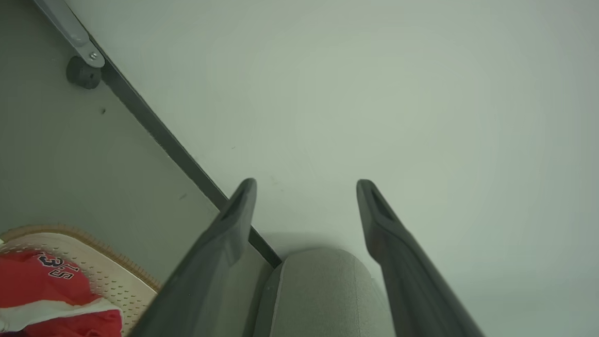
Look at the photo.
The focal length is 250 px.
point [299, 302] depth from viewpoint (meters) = 0.652
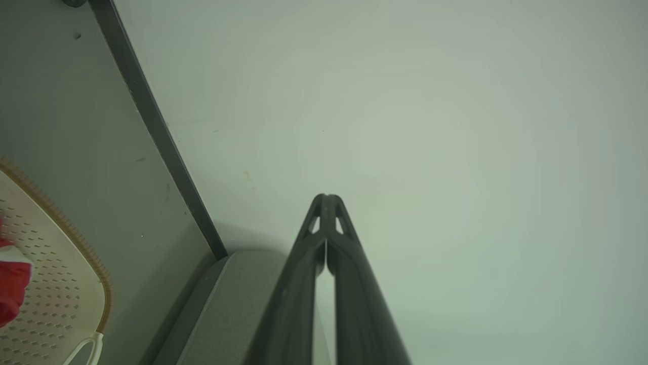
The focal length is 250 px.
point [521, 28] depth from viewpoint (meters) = 0.418
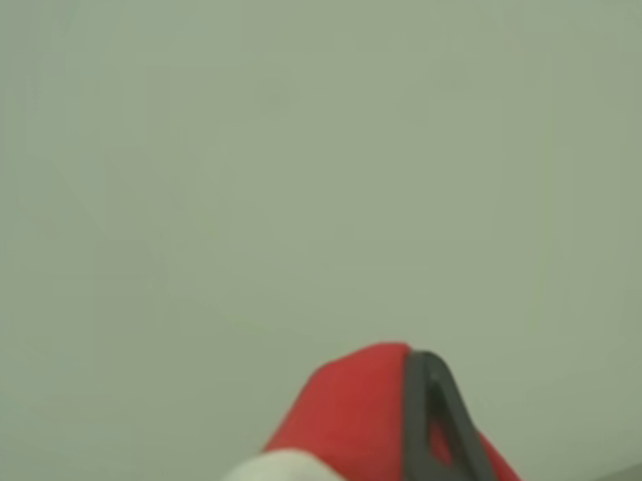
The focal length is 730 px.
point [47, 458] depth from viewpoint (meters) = 0.645
